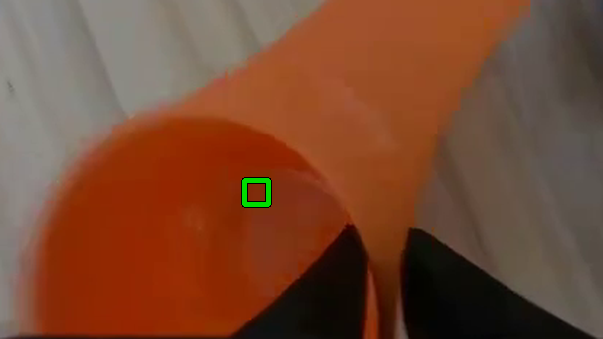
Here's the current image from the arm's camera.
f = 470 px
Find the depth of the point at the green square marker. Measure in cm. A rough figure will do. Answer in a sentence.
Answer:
The camera sees the point at the green square marker at a depth of 14 cm.
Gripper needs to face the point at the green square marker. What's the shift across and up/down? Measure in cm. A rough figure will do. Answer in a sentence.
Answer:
To face the point at the green square marker head-on, the hand should translate 4 cm left and 0 cm up.
